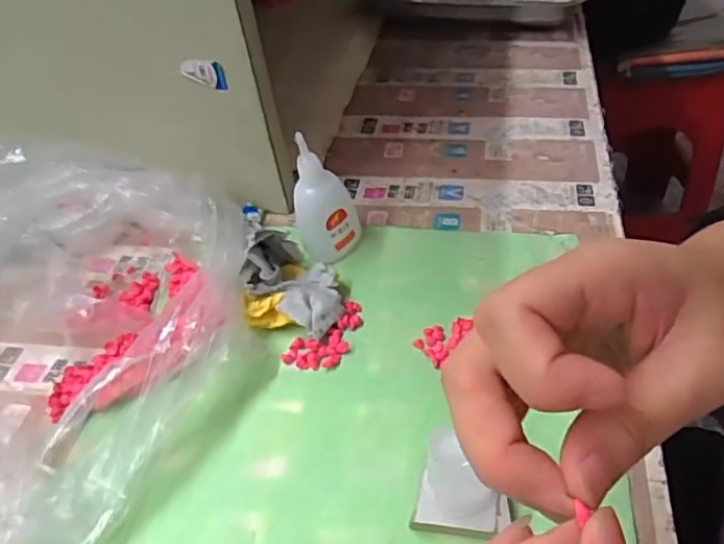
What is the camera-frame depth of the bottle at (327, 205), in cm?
41.0
